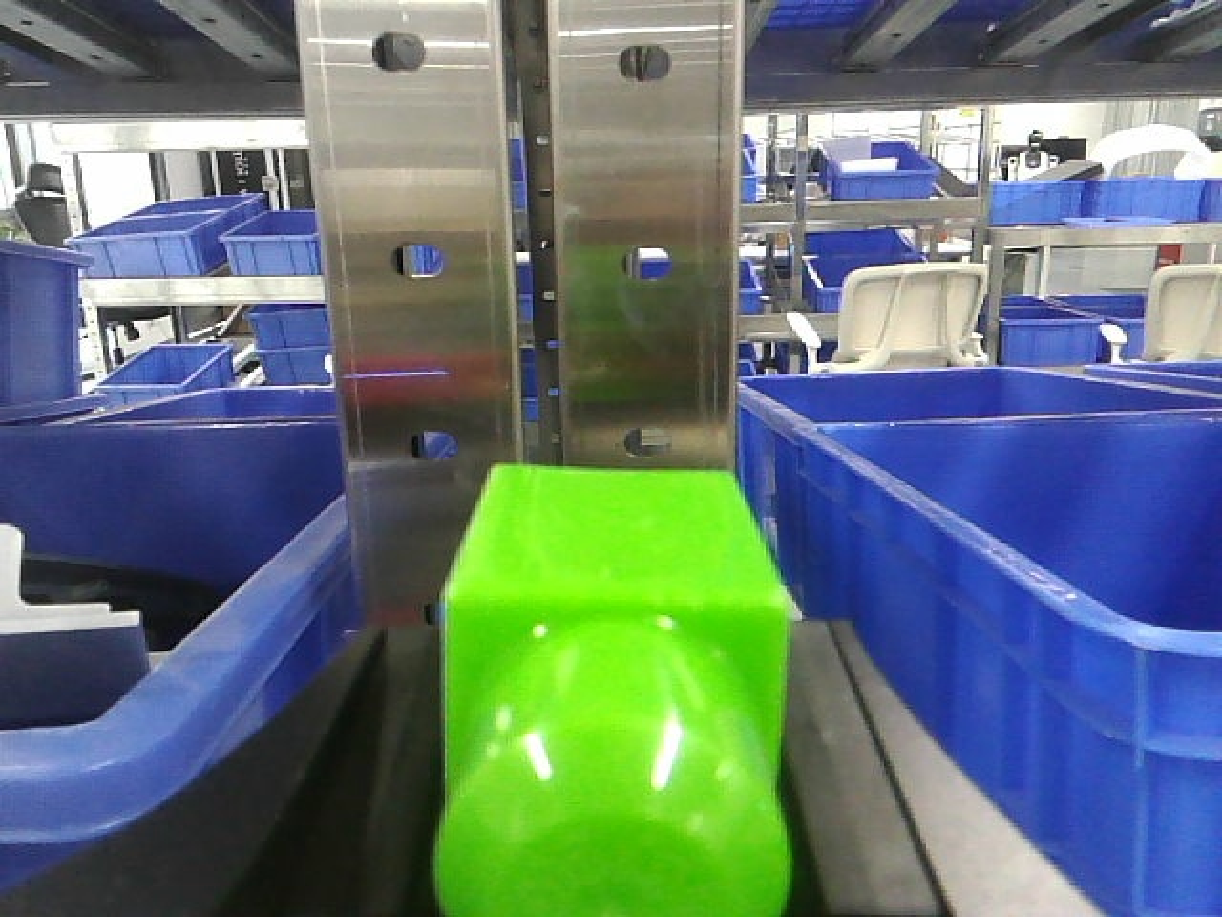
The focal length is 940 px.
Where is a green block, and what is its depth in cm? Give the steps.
Location: (611, 575)
Edges: (443, 690), (785, 690)
Span in pixels = 785 - 443 = 342 px
True span ≈ 3.2 cm
Distance = focal length * true span / span in pixels = 940 * 3.2 / 342 = 8.8 cm
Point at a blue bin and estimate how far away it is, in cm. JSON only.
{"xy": [993, 575], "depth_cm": 30.7}
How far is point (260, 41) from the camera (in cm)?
78.5
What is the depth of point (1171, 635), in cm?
22.6
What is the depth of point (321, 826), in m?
0.082
